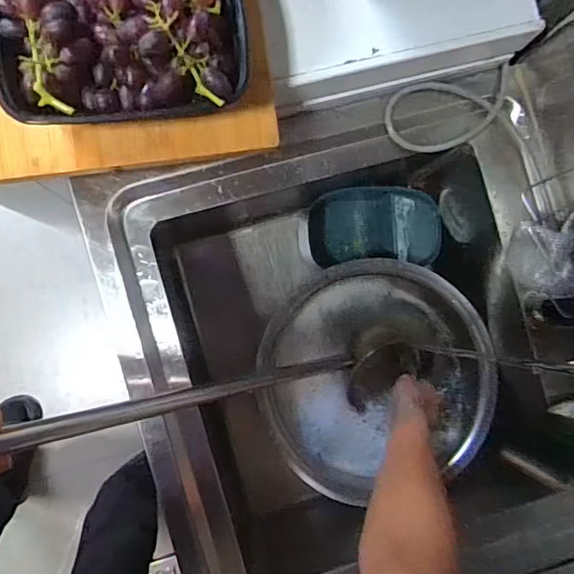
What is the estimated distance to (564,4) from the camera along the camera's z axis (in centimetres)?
61.2

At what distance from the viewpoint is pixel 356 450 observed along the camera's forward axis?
815 mm

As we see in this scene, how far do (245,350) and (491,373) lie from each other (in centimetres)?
37.8

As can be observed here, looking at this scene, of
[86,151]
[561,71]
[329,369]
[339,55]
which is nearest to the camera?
[86,151]

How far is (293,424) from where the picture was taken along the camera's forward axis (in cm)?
82.6

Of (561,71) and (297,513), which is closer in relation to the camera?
(561,71)

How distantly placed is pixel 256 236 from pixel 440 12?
41.9 centimetres

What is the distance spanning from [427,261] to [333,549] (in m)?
0.463

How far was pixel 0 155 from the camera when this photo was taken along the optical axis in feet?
1.639

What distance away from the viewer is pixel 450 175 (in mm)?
758

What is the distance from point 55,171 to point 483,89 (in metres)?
0.500

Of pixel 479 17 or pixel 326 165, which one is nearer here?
pixel 479 17

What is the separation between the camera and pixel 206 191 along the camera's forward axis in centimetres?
62.7

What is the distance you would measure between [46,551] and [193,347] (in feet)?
3.145

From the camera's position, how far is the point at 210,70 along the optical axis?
17.37 inches

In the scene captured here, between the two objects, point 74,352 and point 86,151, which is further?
point 74,352

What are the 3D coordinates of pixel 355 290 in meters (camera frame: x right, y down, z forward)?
(0.107, 0.006, 0.837)

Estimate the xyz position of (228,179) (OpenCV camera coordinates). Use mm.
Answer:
(-68, -127, 630)

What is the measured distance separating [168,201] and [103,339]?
90.5 cm

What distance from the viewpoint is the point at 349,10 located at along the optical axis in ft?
1.823

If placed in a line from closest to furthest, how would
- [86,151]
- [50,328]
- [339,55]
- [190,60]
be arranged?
[190,60] → [86,151] → [339,55] → [50,328]

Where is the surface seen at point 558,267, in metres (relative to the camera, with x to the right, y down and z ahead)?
(0.237, -0.017, 0.468)

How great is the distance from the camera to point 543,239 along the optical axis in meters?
0.484
